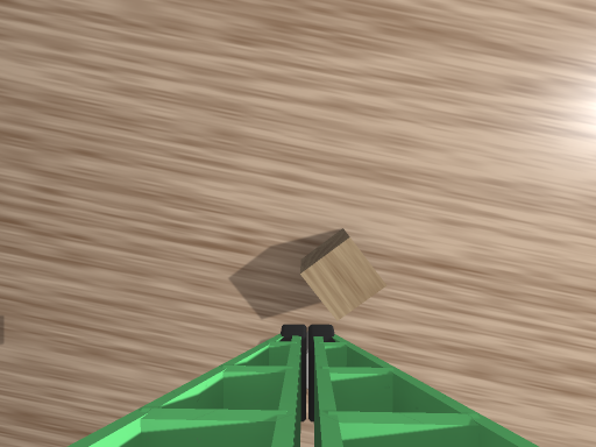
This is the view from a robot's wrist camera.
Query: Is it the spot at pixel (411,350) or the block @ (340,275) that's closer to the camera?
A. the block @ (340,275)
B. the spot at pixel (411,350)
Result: A.
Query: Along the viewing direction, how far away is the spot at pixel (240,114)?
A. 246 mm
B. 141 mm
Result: A.
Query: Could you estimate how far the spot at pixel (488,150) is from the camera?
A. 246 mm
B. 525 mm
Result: A.
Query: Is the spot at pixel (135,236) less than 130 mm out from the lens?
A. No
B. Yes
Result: A.
